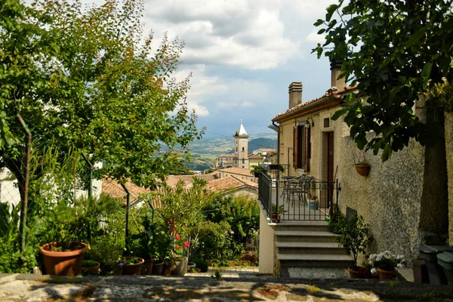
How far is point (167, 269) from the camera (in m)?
6.094
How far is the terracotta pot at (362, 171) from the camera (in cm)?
741.6
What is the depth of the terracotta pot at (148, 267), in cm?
543.8
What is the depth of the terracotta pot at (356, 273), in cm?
639.3
